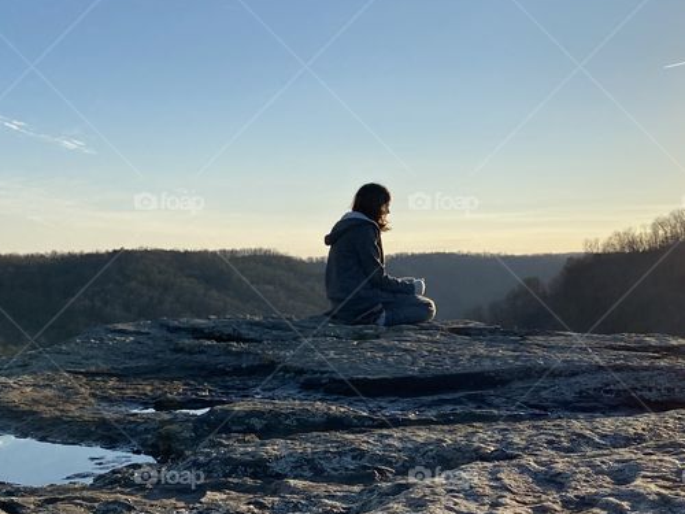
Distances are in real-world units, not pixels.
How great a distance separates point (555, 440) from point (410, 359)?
84.3 inches

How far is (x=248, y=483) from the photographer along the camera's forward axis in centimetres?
342

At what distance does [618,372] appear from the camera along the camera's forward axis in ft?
17.2

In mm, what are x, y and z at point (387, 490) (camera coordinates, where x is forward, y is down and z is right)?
(3047, 830, 160)

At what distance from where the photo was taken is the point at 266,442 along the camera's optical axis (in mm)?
3898

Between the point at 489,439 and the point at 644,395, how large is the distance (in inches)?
60.7

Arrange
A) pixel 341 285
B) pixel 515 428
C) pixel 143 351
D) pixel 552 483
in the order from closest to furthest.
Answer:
1. pixel 552 483
2. pixel 515 428
3. pixel 143 351
4. pixel 341 285

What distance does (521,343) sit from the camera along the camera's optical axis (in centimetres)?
653

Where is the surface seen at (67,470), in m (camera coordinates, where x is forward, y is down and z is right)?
(3.98, 0.97, -1.23)

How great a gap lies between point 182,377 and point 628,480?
12.6 feet

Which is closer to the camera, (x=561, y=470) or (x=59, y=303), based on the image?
(x=561, y=470)

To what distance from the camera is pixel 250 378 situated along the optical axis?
5925mm

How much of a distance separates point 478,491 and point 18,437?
278cm

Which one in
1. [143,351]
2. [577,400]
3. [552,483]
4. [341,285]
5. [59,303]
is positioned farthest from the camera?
[59,303]

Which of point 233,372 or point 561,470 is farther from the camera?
point 233,372

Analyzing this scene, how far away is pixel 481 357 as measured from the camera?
583 cm

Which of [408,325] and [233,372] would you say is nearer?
[233,372]

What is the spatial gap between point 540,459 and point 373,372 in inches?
90.5

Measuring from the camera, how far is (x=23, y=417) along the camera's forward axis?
193 inches

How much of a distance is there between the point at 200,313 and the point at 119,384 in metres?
27.4

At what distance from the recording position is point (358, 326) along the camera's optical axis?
7581mm

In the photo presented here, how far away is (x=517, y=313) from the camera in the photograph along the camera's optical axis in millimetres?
31028

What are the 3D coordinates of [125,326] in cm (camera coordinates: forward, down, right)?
(769, 62, -187)
